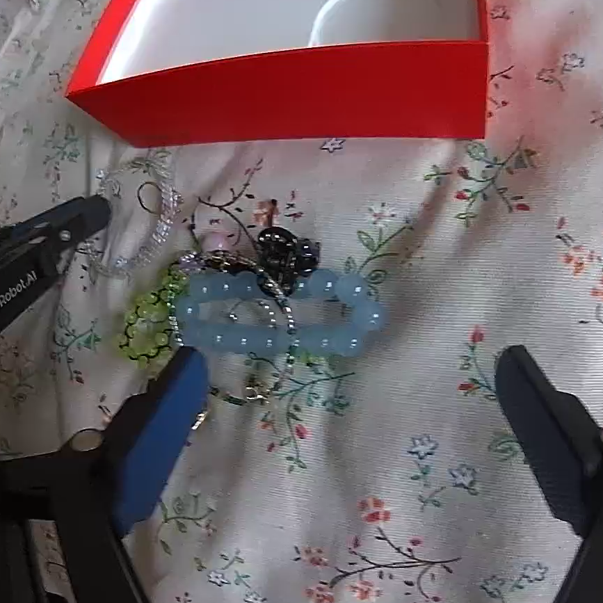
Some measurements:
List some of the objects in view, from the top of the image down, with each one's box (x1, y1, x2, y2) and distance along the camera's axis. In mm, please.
green bead bracelet: [116, 266, 188, 368], 177 mm
light blue bead bracelet: [174, 269, 387, 357], 154 mm

